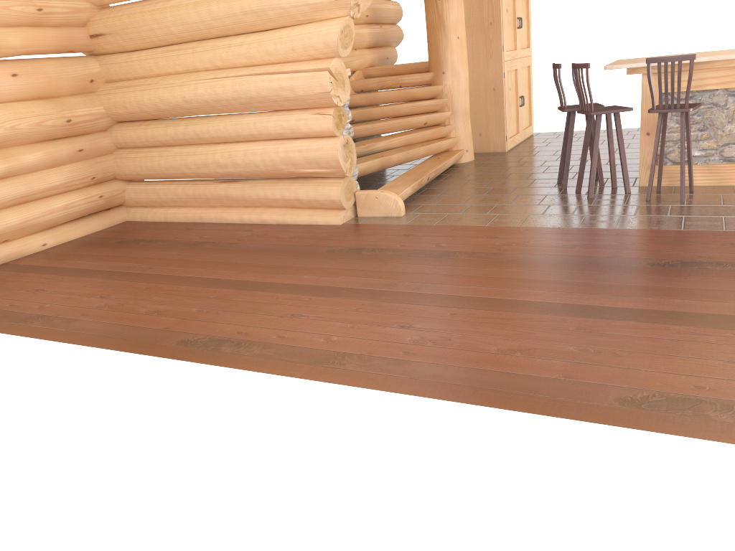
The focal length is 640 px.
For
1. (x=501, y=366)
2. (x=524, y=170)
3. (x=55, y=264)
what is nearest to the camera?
(x=501, y=366)

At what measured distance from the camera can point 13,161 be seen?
6.56 m

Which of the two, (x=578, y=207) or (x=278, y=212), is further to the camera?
(x=278, y=212)

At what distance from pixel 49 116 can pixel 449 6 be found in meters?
5.23

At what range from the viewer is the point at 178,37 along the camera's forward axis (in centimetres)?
686

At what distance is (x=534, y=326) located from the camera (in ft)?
12.3

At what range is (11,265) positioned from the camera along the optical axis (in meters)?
6.45

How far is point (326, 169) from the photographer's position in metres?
6.45

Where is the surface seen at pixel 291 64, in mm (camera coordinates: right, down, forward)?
(-754, -2105, 6340)

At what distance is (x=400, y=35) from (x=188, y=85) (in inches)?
182

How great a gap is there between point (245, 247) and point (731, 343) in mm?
4200

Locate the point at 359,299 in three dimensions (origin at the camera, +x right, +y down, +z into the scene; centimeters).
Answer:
(-5, 17, 447)

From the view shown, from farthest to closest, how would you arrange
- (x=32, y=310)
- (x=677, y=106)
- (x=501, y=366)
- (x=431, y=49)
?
(x=431, y=49) → (x=677, y=106) → (x=32, y=310) → (x=501, y=366)

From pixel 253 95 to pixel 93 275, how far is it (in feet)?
7.75

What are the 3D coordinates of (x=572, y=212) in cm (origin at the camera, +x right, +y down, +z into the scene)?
(194, -60, 604)

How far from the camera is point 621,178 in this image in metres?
7.20

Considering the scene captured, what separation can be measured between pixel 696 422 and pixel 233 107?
545 cm

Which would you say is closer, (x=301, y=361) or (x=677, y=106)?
(x=301, y=361)

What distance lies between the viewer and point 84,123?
7231 mm

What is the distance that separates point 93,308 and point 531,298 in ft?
10.7

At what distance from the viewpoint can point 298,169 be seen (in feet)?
21.6

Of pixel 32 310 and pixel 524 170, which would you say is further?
pixel 524 170

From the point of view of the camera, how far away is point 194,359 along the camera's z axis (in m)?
3.82
